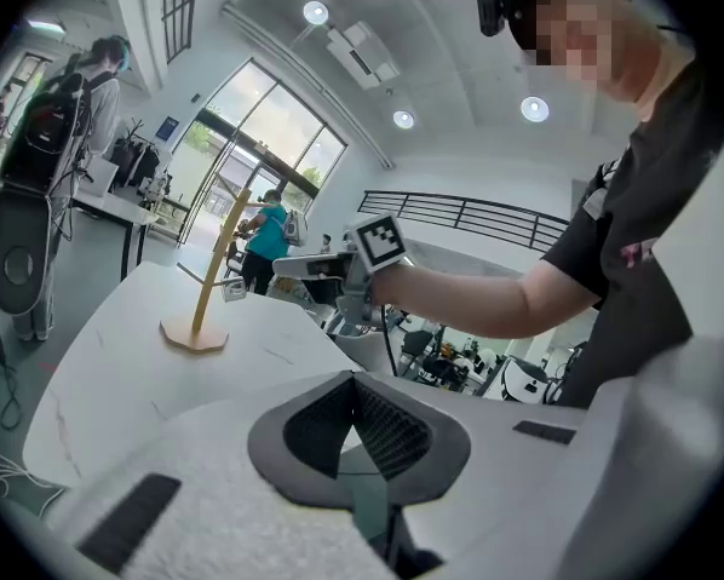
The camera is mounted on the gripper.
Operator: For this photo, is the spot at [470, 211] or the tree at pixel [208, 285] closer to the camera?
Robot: tree at pixel [208, 285]
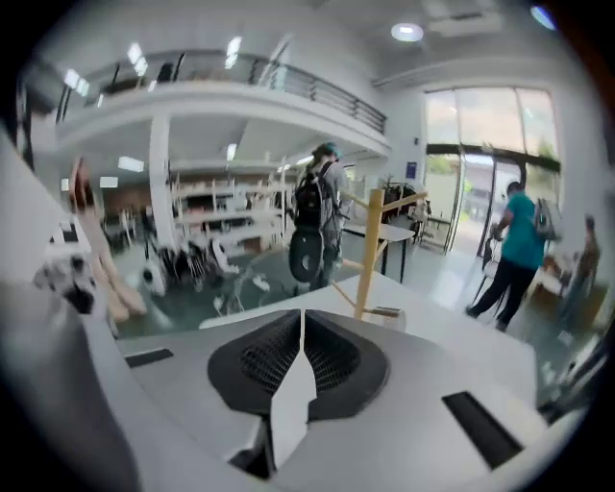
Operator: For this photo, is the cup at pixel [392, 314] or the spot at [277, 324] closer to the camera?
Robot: spot at [277, 324]
